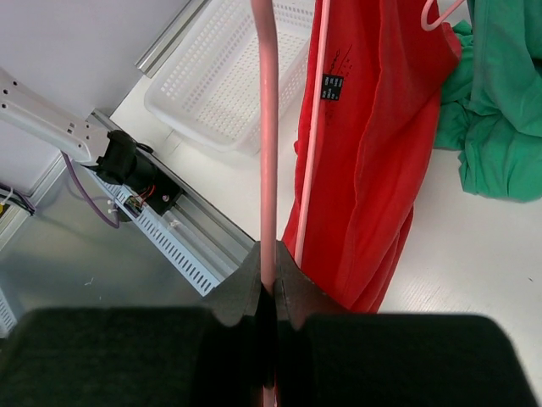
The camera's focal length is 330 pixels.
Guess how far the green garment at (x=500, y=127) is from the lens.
42.5 centimeters
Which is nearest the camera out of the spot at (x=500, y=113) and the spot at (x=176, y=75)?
The spot at (x=500, y=113)
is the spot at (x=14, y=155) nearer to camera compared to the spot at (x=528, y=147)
No
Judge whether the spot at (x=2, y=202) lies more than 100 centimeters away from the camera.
No
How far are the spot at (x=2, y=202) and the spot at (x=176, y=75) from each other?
52.2 centimeters
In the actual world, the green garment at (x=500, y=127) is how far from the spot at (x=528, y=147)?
4.2 centimeters
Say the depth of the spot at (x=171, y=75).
64.3 centimeters
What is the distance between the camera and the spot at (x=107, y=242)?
69.3 centimeters
